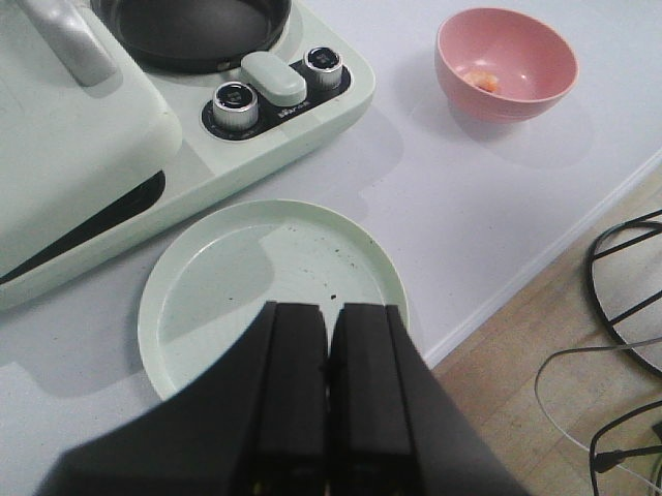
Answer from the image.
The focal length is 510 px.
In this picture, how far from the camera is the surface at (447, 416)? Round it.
Close to 8 cm.
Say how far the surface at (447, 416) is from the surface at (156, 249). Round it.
Around 35 cm, point to point.
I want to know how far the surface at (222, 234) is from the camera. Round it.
The depth is 40 cm.
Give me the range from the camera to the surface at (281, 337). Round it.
The surface at (281, 337) sits about 10 cm away.
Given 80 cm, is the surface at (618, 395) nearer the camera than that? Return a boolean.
False
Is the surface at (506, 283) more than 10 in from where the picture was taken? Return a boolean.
True
